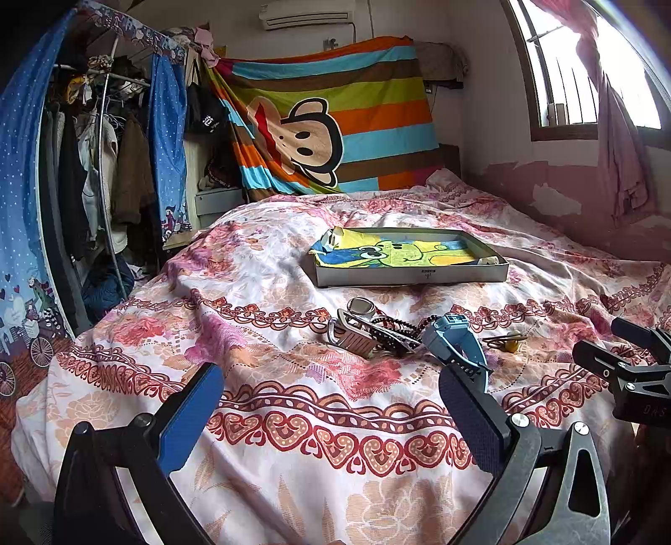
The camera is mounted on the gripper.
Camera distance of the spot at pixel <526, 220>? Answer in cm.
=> 90.5 cm.
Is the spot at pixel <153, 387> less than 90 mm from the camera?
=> No.
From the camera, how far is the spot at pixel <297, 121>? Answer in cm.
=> 146.7 cm.
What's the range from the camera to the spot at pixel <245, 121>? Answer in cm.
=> 131.3 cm.
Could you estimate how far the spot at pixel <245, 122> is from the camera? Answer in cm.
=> 130.8 cm.
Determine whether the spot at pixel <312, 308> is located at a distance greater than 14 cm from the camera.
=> Yes.
